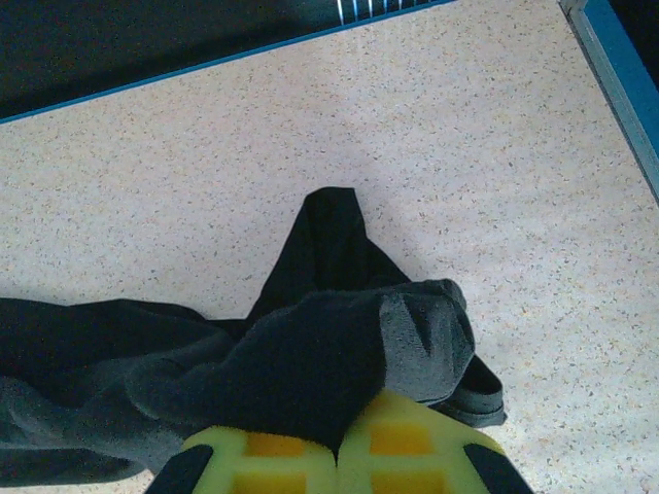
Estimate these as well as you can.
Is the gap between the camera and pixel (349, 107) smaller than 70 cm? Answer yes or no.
yes
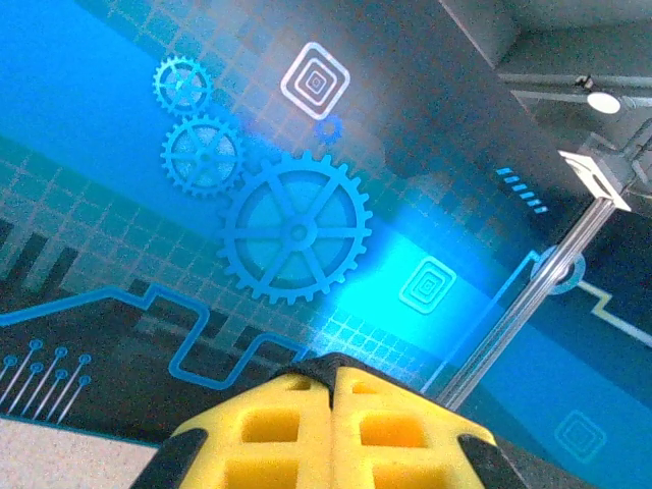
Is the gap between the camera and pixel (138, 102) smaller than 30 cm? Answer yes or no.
no
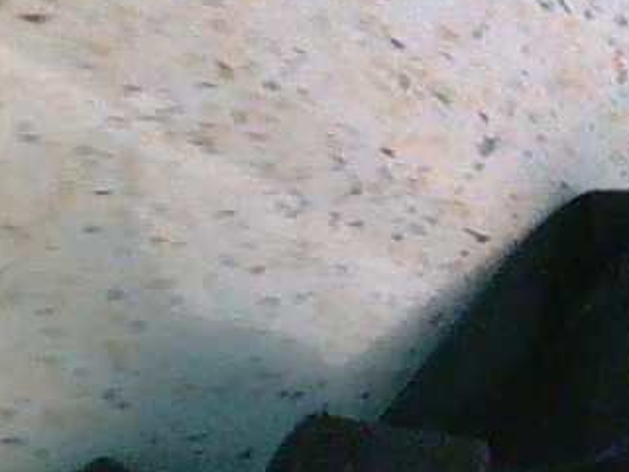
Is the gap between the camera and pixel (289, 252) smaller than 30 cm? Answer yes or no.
yes
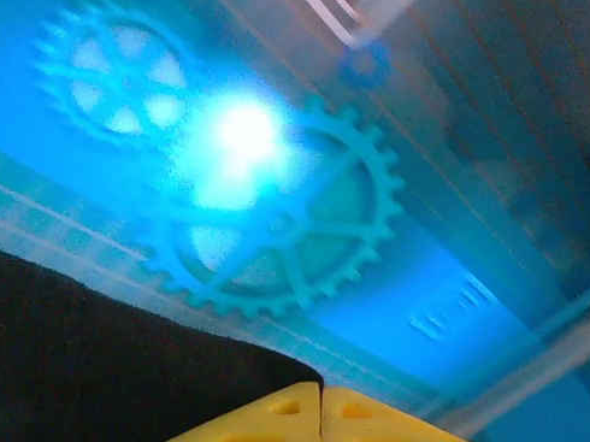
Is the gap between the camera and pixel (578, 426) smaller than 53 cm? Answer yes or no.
no
